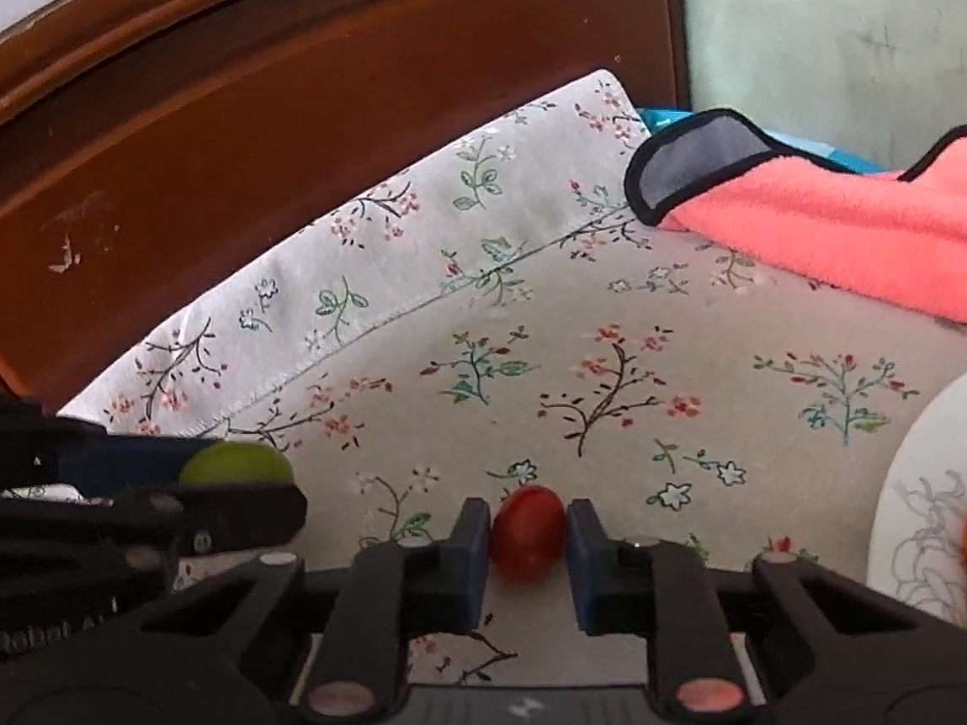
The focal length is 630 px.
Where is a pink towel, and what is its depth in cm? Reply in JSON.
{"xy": [912, 231], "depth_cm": 21.0}
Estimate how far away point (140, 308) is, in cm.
25.0
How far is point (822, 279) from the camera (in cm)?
23.5
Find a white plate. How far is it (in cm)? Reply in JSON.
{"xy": [912, 517], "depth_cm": 14.1}
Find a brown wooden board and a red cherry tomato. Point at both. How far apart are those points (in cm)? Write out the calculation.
Brown wooden board: at (239, 122), depth ~ 23.9 cm
Red cherry tomato: at (529, 542), depth ~ 16.0 cm
Offset across the image ~ 19.8 cm
Depth offset = 23.9 - 16.0 = 7.9 cm
Total distance = sqrt(offset across the image**2 + depth offset**2) = sqrt(19.8**2 + 7.9**2) = 21.3 cm
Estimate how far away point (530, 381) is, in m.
0.221
